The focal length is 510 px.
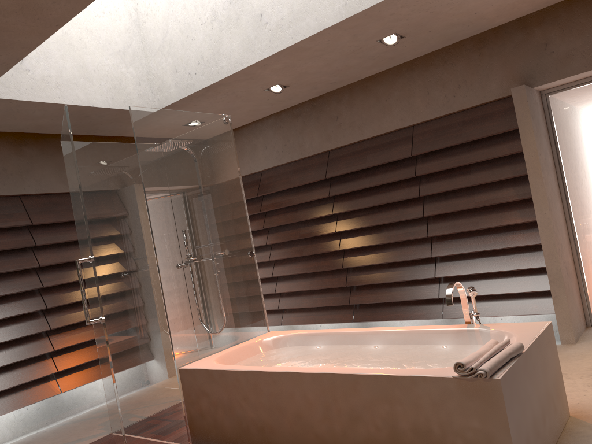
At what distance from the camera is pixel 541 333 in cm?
252

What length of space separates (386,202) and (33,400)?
3.57 metres

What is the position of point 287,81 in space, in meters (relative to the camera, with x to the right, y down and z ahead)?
(-0.08, -1.21, 4.39)

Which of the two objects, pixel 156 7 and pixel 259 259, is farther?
pixel 259 259

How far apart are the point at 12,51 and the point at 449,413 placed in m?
2.94

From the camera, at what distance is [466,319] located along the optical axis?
9.89 ft

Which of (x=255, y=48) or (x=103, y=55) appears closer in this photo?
(x=255, y=48)

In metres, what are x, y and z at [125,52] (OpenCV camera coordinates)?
(-1.47, -1.46, 4.44)

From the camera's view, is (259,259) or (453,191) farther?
(259,259)

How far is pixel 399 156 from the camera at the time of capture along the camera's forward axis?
189 inches

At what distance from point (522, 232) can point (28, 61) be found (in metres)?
4.06

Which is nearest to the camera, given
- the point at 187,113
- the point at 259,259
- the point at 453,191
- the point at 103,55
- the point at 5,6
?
the point at 5,6

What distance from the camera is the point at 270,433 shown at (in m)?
2.79

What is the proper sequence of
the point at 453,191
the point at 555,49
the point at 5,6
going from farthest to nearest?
the point at 453,191 > the point at 555,49 > the point at 5,6

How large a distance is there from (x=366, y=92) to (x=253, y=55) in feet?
5.17

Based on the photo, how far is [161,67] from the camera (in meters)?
4.46

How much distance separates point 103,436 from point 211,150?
2240mm

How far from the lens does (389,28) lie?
3598 millimetres

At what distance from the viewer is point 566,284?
3942 millimetres

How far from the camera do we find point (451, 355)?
2716mm

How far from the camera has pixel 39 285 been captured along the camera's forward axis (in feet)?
14.9

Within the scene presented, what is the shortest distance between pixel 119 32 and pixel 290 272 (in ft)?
9.69

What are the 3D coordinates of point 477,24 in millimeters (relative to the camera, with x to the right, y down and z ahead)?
(1364, -1486, 3859)
